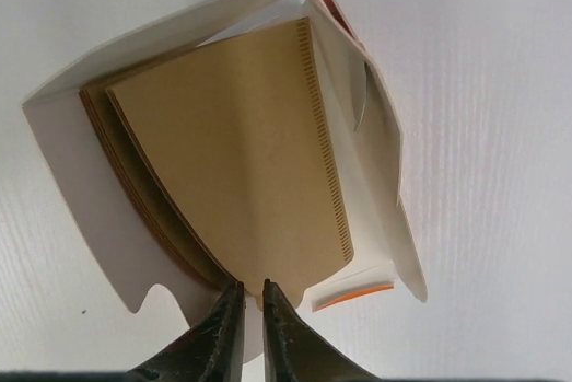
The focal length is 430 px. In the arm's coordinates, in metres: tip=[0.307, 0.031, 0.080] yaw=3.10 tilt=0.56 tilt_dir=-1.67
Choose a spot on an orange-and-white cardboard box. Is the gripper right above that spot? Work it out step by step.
Orange-and-white cardboard box: pixel (363, 123)
Going straight down, the gripper lands at: (250, 232)
Gap right in the picture ≈ 0.053 m
Gap up in the picture ≈ 0.052 m
Picture right, in the arm's axes = (cos(yaw), sin(yaw)) = (cos(3.10), sin(3.10)) = (-0.999, 0.042)
Picture up, in the arm's axes = (-sin(yaw), cos(yaw)) = (-0.042, -0.999)
Move = gap right * picture right + gap up * picture up = 0.053 * (-0.999, 0.042) + 0.052 * (-0.042, -0.999) = (-0.055, -0.050) m
Goal = tip + move = (0.307, 0.031) + (-0.055, -0.050) = (0.252, -0.019) m
Length of the move = sqrt((-0.055)^2 + (-0.050)^2) = 0.074 m
Lined up (within 0.02 m)? 0.074 >= 0.02, so no
